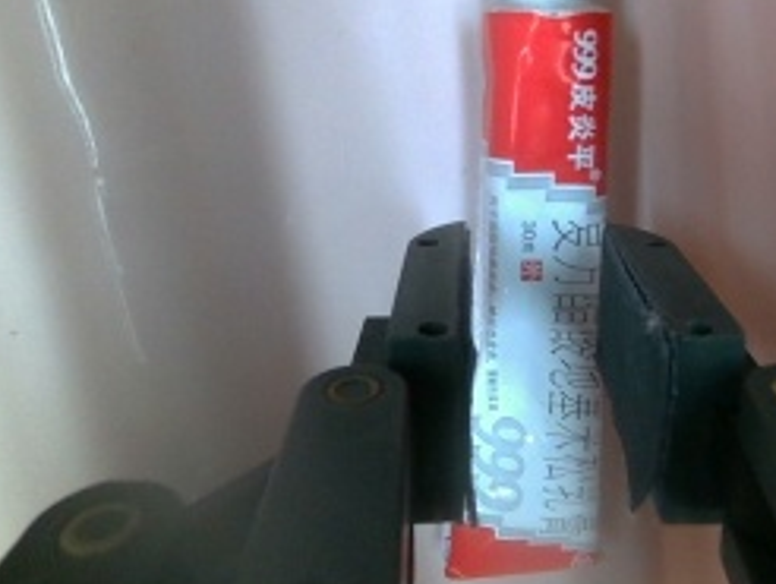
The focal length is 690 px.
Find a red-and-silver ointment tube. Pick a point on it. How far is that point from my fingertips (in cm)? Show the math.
Where the fingertips would meet: pixel (529, 279), depth ≈ 11.2 cm
Red-and-silver ointment tube: pixel (537, 399), depth ≈ 10.4 cm
Forward = object depth - fingertip depth = 10.4 - 11.2 = -0.8 cm
Right of the fingertips ≈ 0.1 cm
Down from the fingertips ≈ 1.8 cm
Distance = sqrt(forward^2 + right^2 + down^2) = sqrt((-0.8)^2 + 0.1^2 + 1.8^2) = 2.0 cm
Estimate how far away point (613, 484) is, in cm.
14.3
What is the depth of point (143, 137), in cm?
12.3
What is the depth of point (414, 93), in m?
0.125
